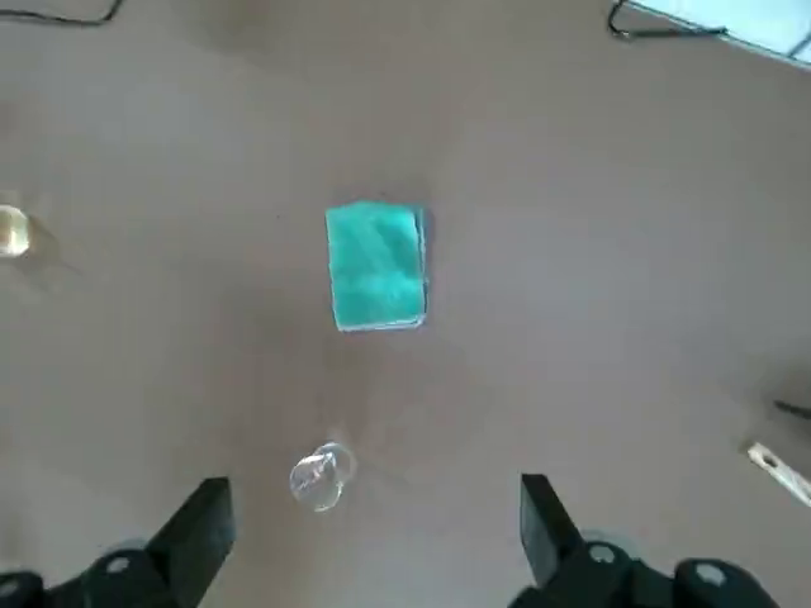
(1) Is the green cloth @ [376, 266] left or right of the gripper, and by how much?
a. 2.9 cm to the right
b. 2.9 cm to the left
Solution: b
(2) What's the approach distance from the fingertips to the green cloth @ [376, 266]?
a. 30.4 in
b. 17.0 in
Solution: b
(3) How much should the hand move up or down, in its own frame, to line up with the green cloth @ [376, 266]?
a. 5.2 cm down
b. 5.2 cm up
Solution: b
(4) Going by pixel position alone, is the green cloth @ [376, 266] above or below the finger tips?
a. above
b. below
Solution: a
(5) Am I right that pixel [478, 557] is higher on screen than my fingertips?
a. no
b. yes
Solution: a
